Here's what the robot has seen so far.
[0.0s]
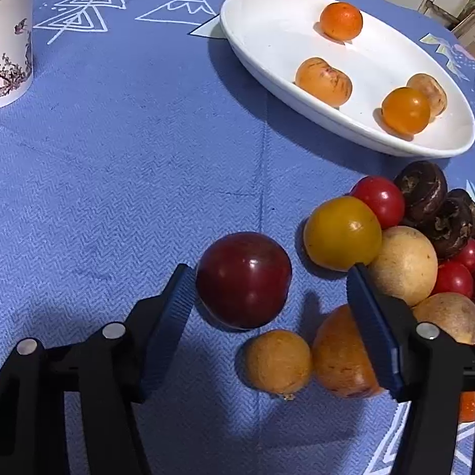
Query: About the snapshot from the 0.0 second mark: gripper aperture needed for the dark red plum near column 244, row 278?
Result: 36 millimetres.
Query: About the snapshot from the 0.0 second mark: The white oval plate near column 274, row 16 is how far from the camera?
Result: 288 millimetres.
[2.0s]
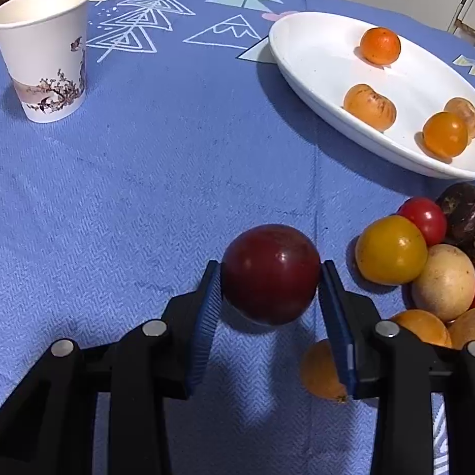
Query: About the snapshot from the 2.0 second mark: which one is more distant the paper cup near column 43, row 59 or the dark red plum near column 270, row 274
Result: The paper cup.
